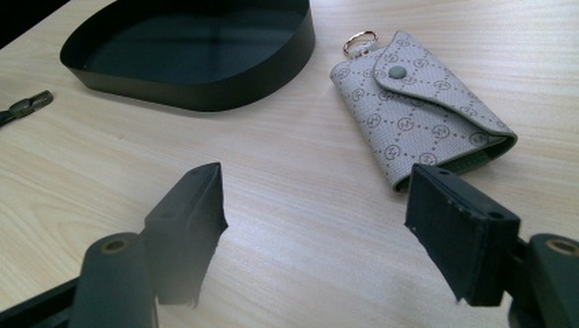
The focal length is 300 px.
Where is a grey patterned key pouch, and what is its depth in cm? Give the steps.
Location: (426, 123)
Edges: (368, 138), (463, 85)
Apparent size = √((463 - 368)² + (138 - 85)²) = 109 px
True size ≈ 6.0 cm
Depth = focal length × true size / apparent size = 300 × 6.0 / 109 = 16.5 cm
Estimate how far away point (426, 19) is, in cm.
24.5
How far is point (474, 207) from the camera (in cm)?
7.0
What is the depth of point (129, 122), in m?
0.263
